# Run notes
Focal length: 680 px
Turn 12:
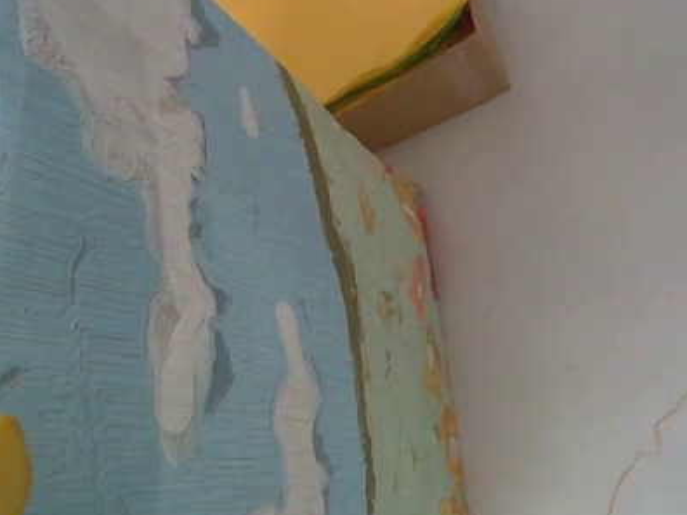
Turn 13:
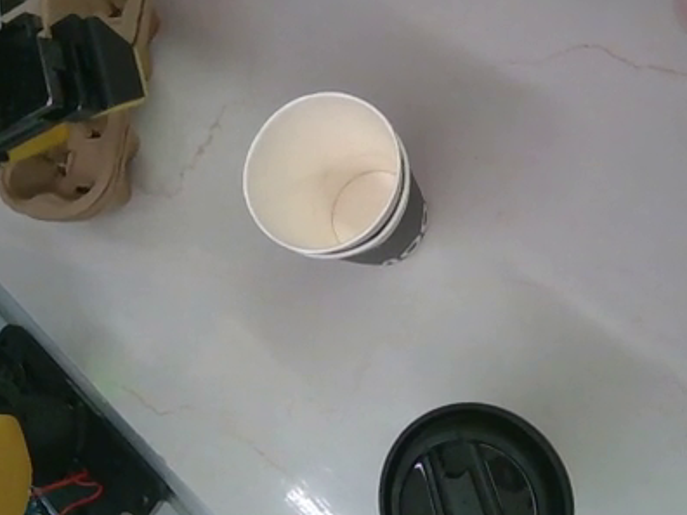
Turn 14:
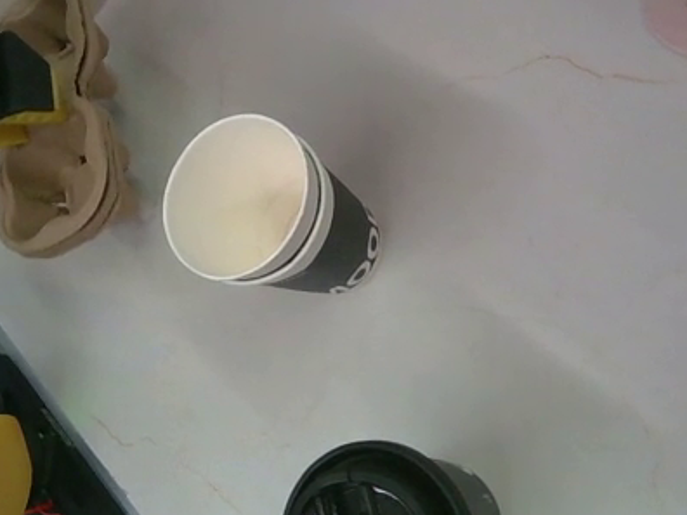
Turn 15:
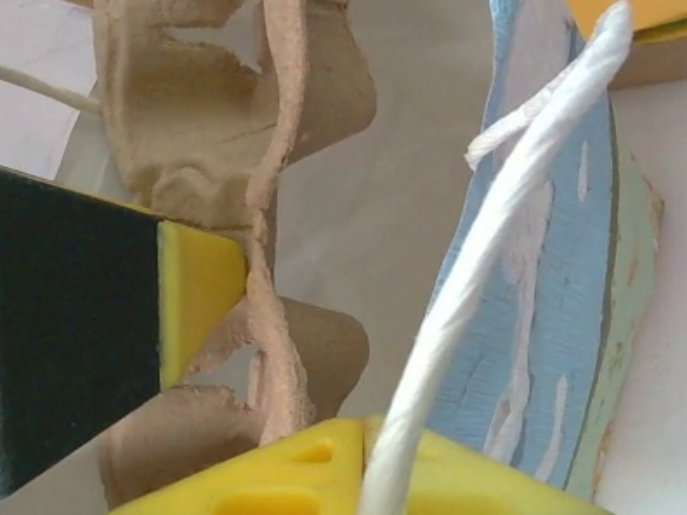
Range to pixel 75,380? I'd say 12.4 centimetres.
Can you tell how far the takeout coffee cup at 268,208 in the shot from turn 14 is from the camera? I'd say 43.0 centimetres.
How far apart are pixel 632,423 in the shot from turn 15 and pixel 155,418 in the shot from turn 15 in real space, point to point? ~25.5 centimetres
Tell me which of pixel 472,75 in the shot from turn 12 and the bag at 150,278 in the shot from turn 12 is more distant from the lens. The farther one is pixel 472,75 in the shot from turn 12.
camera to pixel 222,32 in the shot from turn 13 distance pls 55.0 centimetres, roughly.
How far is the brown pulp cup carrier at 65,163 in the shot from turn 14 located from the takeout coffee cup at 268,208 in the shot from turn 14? Just about 18.2 centimetres.
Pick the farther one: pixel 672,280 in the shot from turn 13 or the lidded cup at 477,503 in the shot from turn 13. That's pixel 672,280 in the shot from turn 13.
